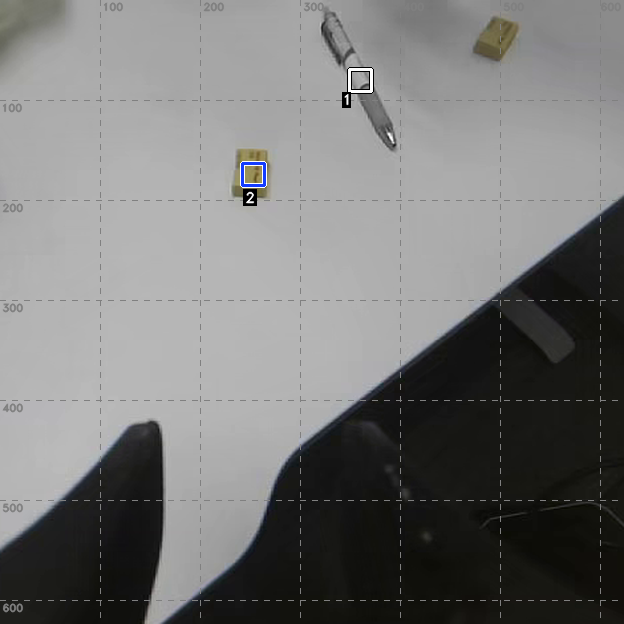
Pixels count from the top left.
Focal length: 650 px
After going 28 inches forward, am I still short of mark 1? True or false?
False.

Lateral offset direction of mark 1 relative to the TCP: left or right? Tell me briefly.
Relative to the gripper, mark 1 is on the right.

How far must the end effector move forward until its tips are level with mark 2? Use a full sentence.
In the pointing direction, the distance still to close between the jaws and mark 2 is 12.4 inches.

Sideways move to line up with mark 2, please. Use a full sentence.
The off-center distance of mark 2 from the gripper centerline is 0.3 inches to the right.

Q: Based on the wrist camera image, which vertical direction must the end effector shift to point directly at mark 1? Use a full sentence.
To point straight at mark 1, the robot's hand shifts in its camera picture up.

